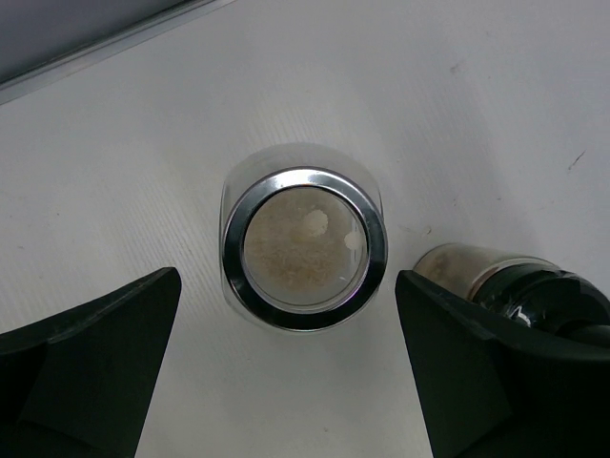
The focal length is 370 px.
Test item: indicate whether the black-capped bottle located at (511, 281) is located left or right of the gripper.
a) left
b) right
b)
